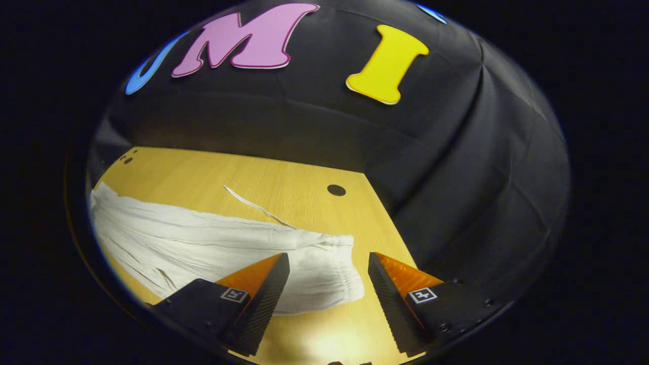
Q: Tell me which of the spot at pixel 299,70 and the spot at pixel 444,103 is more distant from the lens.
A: the spot at pixel 444,103
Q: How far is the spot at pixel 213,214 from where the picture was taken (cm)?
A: around 25.9 centimetres
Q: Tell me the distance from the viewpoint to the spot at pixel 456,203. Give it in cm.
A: around 44.0 centimetres
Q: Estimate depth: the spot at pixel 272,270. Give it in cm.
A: around 10.4 centimetres
